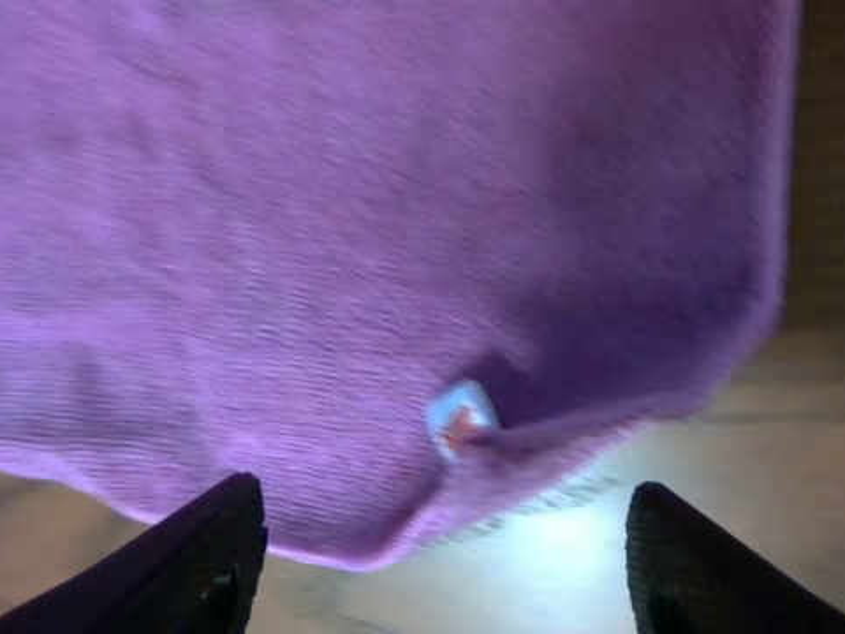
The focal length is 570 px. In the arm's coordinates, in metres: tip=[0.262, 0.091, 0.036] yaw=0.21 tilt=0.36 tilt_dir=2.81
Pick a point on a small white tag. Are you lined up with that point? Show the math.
Small white tag: at (462, 421)
Spot straight below the gripper: (502, 417)
Error right in the image ≈ -0.010 m
Error up in the image ≈ -0.002 m
Image right, in the arm's axes = (cos(yaw), sin(yaw)) = (cos(0.21), sin(0.21)) = (0.978, 0.208)
Image up, in the arm's axes = (-sin(yaw), cos(yaw)) = (-0.208, 0.978)
Move = error right × image right + error up × image up = -0.010 × (0.978, 0.208) + (-0.002) × (-0.208, 0.978) = (-0.009, -0.004) m
New position = tip + move = (0.262, 0.091) + (-0.009, -0.004) = (0.253, 0.087) m
Distance to move = √((-0.009)² + (-0.004)²) = 0.010 m
Lined up (within 0.02 m)? 0.010 < 0.02, so yes
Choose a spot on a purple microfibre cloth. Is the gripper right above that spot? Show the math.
Purple microfibre cloth: at (266, 212)
Spot straight below the gripper: (502, 417)
Error right in the image ≈ -0.064 m
Error up in the image ≈ 0.046 m
Image right, in the arm's axes = (cos(yaw), sin(yaw)) = (cos(0.21), sin(0.21)) = (0.978, 0.208)
Image up, in the arm's axes = (-sin(yaw), cos(yaw)) = (-0.208, 0.978)
Move = error right × image right + error up × image up = -0.064 × (0.978, 0.208) + 0.046 × (-0.208, 0.978) = (-0.072, 0.032) m
New position = tip + move = (0.262, 0.091) + (-0.072, 0.032) = (0.190, 0.123) m
Distance to move = √((-0.072)² + 0.032²) = 0.079 m
Lined up (within 0.02 m)? 0.079 ≥ 0.02, so no
